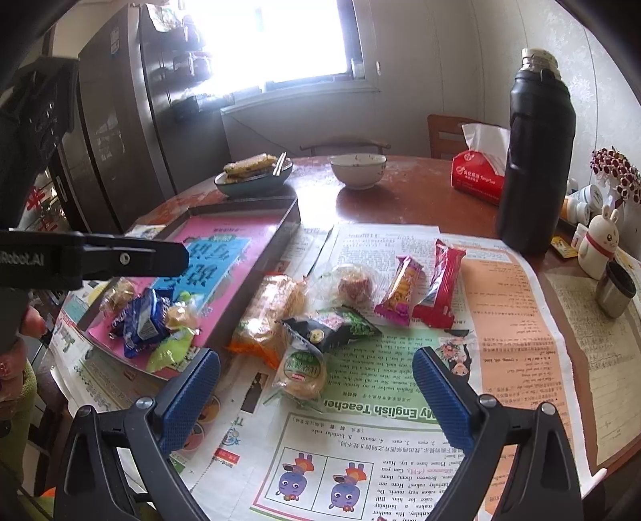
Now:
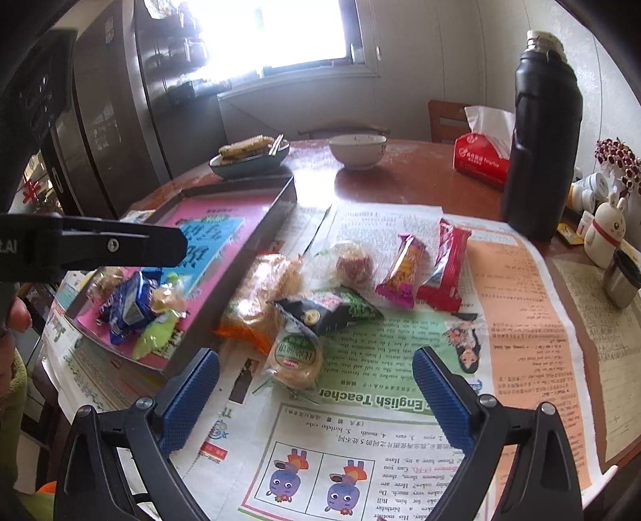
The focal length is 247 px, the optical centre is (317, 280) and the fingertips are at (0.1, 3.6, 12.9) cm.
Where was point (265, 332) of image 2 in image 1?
[274, 349]
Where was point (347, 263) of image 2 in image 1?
[348, 285]
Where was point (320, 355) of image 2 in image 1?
[324, 370]
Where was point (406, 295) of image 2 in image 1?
[402, 314]
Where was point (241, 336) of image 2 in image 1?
[252, 352]
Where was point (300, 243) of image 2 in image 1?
[304, 264]
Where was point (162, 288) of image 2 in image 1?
[175, 306]
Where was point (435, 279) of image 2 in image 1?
[430, 299]
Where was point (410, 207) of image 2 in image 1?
[408, 228]
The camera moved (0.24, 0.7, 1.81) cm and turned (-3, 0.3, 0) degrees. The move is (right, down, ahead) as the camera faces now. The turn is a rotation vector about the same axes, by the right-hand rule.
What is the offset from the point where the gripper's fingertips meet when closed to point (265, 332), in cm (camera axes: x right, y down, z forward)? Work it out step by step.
In image 1: (274, 349)
Lens distortion: small
With the camera's turn undone = (274, 349) rotated by (3, -0.3, 0) degrees = (273, 335)
Parallax in x = 273 - 265 = 8 px, too small to triangulate
Estimated depth ≈ 17.1 cm
Right of the camera ≈ -3.8 cm
Down from the camera ≈ 3.8 cm
From the fingertips = (right, down, depth) - fingertips = (-3.8, 3.8, 17.1) - (0.1, 3.6, 12.9) = (-3.9, 0.2, 4.2) cm
Between the fingers? no
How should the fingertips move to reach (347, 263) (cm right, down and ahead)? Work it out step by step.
In image 1: (348, 285)
Lens distortion: small
With the camera's turn undone = (348, 285) rotated by (3, -0.3, 0) degrees = (347, 272)
Parallax in y = 272 - 263 = 9 px, too small to triangulate
Estimated depth ≈ 19.8 cm
Right of the camera = (x - centre x) * depth / focal length = (347 - 317) * 19.8 / 247 = 2.4 cm
Down from the camera = (y - centre y) * depth / focal length = (263 - 280) * 19.8 / 247 = -1.4 cm
From the fingertips = (right, down, depth) - fingertips = (2.4, -1.4, 19.8) - (0.1, 3.6, 12.9) = (2.3, -5.0, 6.9) cm
Between the fingers? no
